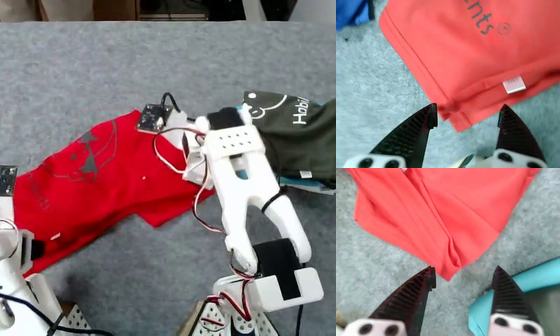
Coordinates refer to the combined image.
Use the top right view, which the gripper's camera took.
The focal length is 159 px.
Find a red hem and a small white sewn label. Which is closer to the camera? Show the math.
Red hem: at (455, 120), depth ≈ 17.2 cm
Small white sewn label: at (514, 85), depth ≈ 14.8 cm
Depths: 14.8 < 17.2
Answer: small white sewn label
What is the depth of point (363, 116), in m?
0.210
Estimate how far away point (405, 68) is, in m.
0.185
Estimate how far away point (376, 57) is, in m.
0.189
